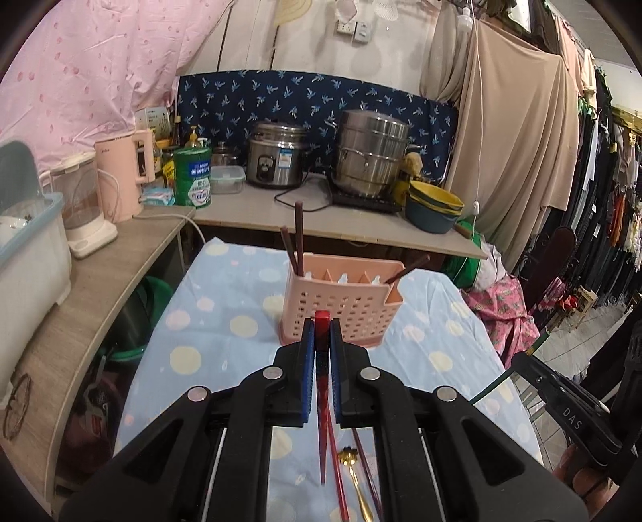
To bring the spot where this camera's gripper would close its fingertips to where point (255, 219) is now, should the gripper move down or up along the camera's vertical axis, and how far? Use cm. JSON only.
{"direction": "up", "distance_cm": 15.6}

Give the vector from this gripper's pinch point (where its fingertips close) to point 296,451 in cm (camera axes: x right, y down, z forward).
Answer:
(-3.2, 20.7, 11.4)

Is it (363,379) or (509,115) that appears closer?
(363,379)

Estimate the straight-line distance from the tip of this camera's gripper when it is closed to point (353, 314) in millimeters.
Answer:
236

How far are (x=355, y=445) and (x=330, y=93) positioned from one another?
1240mm

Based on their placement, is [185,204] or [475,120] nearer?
[185,204]

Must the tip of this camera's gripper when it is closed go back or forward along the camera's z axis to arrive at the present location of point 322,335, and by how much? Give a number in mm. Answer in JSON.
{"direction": "back", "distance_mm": 19}

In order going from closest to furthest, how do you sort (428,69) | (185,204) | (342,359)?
(342,359) < (185,204) < (428,69)

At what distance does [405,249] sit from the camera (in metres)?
0.91

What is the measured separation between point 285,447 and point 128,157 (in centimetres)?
72.2

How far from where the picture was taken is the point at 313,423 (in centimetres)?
28.2

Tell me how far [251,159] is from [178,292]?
2.111 feet

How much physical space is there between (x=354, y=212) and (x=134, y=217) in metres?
0.74

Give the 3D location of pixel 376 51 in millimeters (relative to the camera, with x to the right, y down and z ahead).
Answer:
(291, -1094, 922)

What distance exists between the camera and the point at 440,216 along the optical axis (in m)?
0.81

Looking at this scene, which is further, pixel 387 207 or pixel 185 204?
pixel 387 207

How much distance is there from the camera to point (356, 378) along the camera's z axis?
0.08m

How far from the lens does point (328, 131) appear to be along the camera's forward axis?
1075 millimetres

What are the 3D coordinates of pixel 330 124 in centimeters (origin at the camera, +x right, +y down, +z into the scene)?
(4.2, -63.9, 103.6)

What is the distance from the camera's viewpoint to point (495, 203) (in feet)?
3.68

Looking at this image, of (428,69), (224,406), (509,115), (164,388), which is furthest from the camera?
(428,69)

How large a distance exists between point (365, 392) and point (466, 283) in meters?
1.09

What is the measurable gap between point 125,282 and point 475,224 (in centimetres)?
160.9

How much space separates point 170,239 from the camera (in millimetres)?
516

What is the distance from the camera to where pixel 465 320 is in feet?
1.70

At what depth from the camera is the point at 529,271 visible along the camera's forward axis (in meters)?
0.95

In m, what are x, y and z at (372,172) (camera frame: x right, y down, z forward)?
(0.184, -0.316, 0.838)
